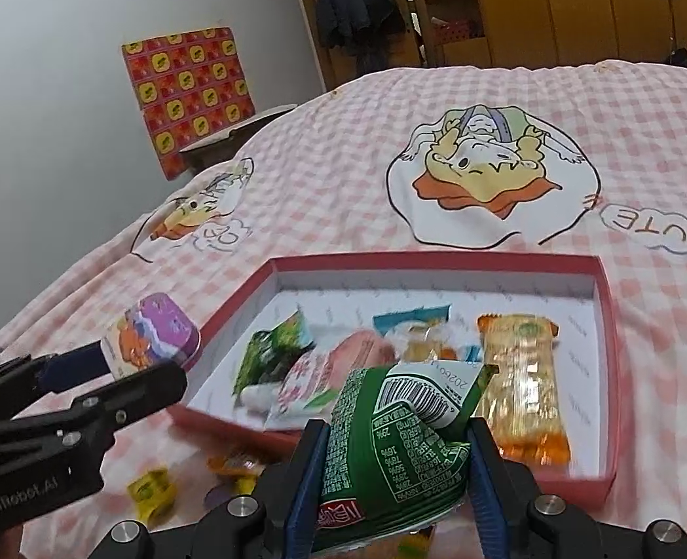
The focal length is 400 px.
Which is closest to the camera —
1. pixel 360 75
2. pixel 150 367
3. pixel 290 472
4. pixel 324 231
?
pixel 290 472

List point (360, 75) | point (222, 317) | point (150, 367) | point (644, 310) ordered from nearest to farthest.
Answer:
point (150, 367) < point (644, 310) < point (222, 317) < point (360, 75)

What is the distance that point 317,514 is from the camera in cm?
8.9

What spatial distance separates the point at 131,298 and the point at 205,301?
15.7cm

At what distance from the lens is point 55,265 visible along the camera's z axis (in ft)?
4.556

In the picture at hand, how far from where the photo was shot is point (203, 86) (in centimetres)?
208.1

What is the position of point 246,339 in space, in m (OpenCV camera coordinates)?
(-0.081, 0.048, 0.326)

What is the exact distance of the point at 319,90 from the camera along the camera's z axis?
3.175 metres

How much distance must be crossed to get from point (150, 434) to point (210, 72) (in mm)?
2404

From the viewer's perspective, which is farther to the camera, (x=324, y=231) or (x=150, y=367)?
(x=324, y=231)

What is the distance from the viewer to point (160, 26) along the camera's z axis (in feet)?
5.696

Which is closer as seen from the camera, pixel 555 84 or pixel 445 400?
pixel 445 400

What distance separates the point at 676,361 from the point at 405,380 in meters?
0.181

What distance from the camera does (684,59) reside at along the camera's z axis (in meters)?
1.457

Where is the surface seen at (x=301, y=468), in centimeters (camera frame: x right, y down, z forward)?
(-1.1, 4.4, 8.8)

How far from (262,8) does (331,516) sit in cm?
321.2

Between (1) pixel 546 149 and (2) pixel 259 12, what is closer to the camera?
(1) pixel 546 149

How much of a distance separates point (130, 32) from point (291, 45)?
4.926 feet

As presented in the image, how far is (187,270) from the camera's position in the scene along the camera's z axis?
47.9 centimetres

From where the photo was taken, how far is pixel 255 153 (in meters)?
0.782

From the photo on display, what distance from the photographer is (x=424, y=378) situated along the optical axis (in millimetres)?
111

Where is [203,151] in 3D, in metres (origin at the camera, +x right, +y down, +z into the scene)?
(-0.738, -0.670, 1.944)

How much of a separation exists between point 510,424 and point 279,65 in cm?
308.9
